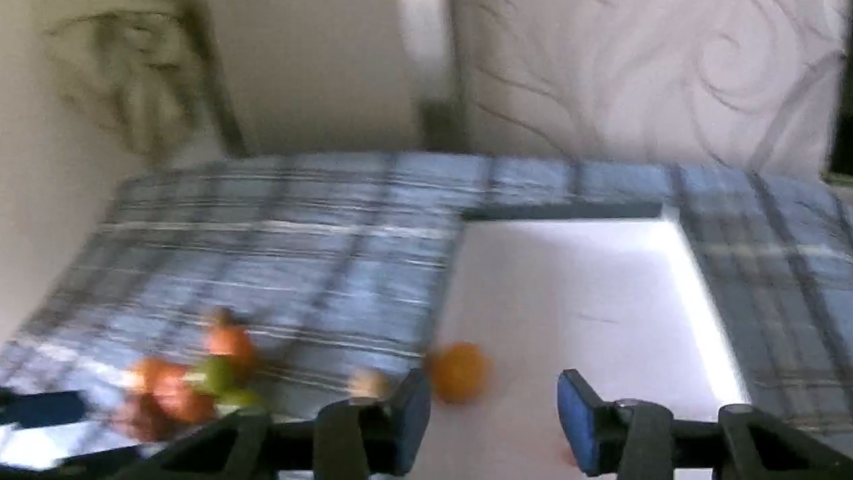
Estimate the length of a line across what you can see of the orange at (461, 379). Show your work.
Physical span: about 3.6 cm
Endpoints: (456, 342), (465, 404)
Span in pixels = sqrt((465 - 456)^2 + (404 - 342)^2) = 63 px
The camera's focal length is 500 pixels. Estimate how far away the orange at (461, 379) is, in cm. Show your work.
Distance from the camera = focal length * physical span / span in pixels = 500 * 3.6 / 63 = 28.6 cm
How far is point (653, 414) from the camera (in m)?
0.087
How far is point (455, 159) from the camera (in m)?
0.523
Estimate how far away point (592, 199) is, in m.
0.463
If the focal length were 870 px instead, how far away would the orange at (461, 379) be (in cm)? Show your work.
Distance from the camera = focal length * physical span / span in pixels = 870 * 3.6 / 63 = 49.7 cm
